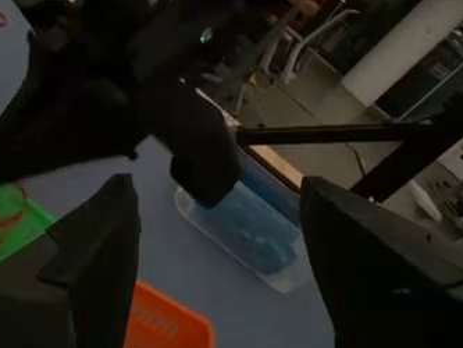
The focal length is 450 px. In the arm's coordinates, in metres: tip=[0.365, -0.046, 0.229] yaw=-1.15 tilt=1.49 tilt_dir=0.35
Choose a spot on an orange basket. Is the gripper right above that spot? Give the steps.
Orange basket: pixel (170, 337)
Going straight down, the gripper lands: below the image
Gap right in the image ≈ 0.123 m
Gap up in the image ≈ 0.131 m
Image right, in the arm's axes = (cos(yaw), sin(yaw)) = (cos(-1.15), sin(-1.15)) = (0.408, -0.913)
Image up, in the arm's axes = (-sin(yaw), cos(yaw)) = (0.913, 0.408)
Move = gap right · image right + gap up · image up = 0.123 · (0.408, -0.913) + 0.131 · (0.913, 0.408) = (0.170, -0.059) m
New position = tip + move = (0.365, -0.046) + (0.170, -0.059) = (0.535, -0.105) m
Length of the move = √(0.170² + (-0.059)²) = 0.180 m
Lined up (within 0.02 m)? 0.180 ≥ 0.02, so no
